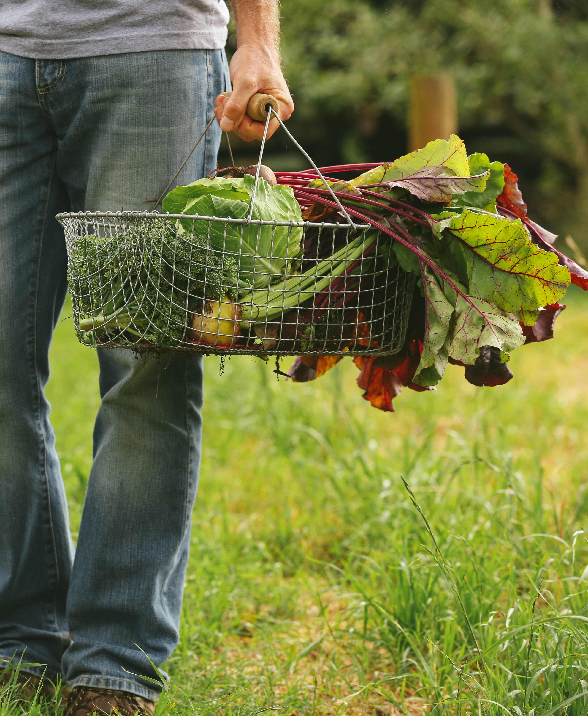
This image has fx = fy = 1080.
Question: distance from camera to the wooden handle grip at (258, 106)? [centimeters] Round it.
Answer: 150cm

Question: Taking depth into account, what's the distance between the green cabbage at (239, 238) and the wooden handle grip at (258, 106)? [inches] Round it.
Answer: 9in

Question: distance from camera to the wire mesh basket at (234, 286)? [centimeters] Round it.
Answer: 141cm

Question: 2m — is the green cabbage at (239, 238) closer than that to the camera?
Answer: Yes

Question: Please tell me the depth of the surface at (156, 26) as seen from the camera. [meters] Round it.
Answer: 1.58m

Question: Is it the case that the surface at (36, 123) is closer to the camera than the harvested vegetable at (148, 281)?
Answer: No

